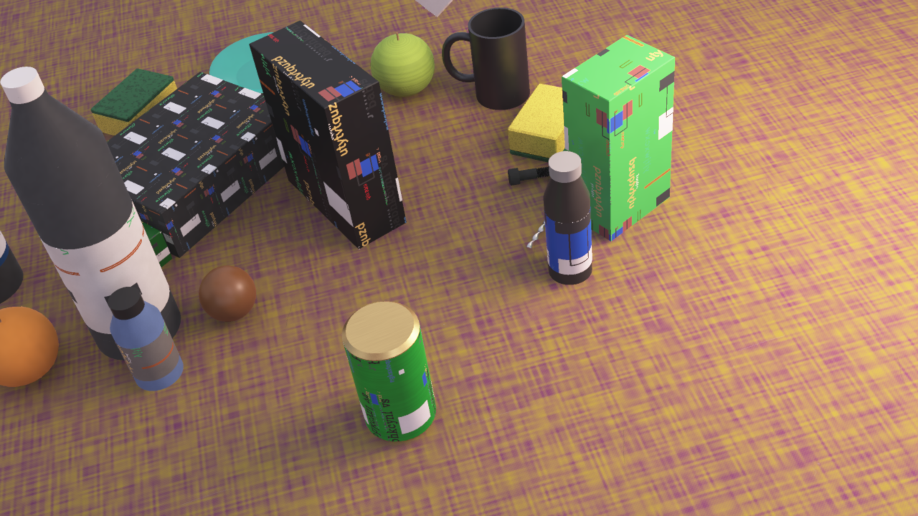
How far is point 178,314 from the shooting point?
109.6 cm

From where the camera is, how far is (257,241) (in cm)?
117.3

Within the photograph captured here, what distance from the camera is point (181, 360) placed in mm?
1048

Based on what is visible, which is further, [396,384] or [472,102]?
[472,102]

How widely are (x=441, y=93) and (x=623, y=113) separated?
37.2cm

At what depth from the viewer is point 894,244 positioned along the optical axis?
1065 millimetres

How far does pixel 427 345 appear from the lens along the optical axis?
3.404ft

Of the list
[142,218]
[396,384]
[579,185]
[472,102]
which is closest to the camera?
[396,384]

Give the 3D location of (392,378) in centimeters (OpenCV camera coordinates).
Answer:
(-5.5, 10.0, 89.3)

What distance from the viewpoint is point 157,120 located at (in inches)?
48.86

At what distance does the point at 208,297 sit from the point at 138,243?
0.298ft

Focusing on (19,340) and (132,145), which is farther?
(132,145)

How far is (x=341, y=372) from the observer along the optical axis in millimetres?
1026

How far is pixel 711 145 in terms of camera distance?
1.204 metres

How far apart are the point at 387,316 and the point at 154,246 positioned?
359mm

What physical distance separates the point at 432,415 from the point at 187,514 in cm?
22.9

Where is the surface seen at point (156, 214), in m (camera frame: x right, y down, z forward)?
(-0.319, -0.046, 1.128)
